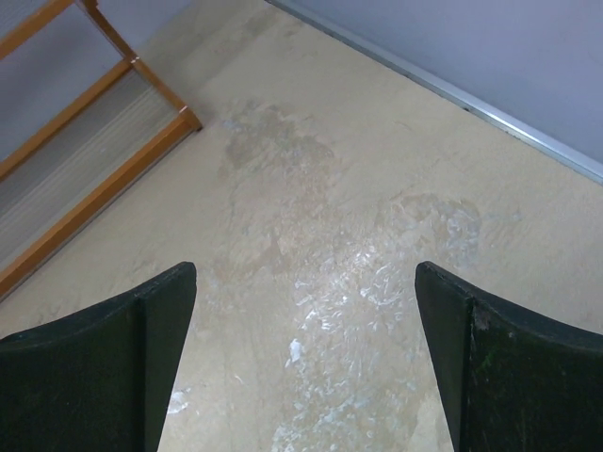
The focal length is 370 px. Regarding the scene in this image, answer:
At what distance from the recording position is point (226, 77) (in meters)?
0.446

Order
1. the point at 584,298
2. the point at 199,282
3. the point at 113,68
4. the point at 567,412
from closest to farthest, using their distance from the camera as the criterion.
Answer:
the point at 567,412, the point at 584,298, the point at 199,282, the point at 113,68

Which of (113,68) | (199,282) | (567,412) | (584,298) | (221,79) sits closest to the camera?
(567,412)

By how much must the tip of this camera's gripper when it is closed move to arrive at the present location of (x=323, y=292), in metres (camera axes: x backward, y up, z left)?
(-0.146, -0.033, -0.014)

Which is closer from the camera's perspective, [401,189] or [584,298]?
[584,298]

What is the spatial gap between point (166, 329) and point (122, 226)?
0.315 m

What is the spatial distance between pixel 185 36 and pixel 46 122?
22.9 cm

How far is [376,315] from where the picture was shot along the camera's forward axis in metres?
0.277

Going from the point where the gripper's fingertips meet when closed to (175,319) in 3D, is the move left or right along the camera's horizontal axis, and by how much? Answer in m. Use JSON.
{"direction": "left", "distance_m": 0.044}

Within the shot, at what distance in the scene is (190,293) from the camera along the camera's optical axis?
5.65 inches

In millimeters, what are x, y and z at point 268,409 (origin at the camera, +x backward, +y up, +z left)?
(-271, -131, 28)

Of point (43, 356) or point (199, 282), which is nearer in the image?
point (43, 356)

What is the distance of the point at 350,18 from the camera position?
437mm

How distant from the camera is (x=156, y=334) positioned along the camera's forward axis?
0.112m

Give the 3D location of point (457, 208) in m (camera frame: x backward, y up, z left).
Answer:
(-0.293, 0.018, -0.119)

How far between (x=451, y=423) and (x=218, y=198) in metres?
0.303

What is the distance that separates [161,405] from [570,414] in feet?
0.354

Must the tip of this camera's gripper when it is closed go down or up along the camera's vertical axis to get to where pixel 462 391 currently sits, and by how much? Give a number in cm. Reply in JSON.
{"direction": "down", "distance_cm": 3.1}

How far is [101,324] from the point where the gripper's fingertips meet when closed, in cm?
7.9

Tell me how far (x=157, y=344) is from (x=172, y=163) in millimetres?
334

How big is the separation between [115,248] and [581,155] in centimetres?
43.3

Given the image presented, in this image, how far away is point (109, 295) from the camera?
358 mm

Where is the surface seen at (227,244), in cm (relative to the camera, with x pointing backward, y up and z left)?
(-34.3, -1.2, 7.4)

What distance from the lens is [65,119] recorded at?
484 mm

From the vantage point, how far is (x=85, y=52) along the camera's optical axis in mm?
481

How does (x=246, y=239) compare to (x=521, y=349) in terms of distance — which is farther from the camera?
(x=246, y=239)

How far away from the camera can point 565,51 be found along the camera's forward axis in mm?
266
